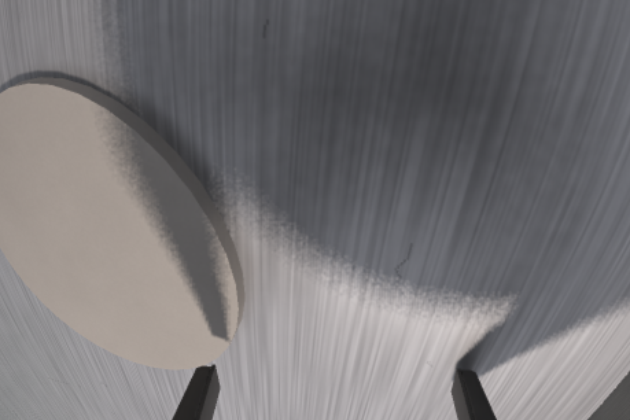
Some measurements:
- Determine if the end effector, advanced 1 inch along its pointing direction, would still be short of the surface at 54,413.
- Yep.
- I need to point straight at the coaster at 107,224. How much left/right, how much up/down?
- Left by 2.2 inches, up by 1.4 inches.
- In the gripper's frame, what is the left/right and up/down move toward the surface at 54,413?
- Left by 6.8 inches, down by 4.8 inches.
- Give the along-axis distance from the fingertip plane to the coaster.
- 0.5 inches.
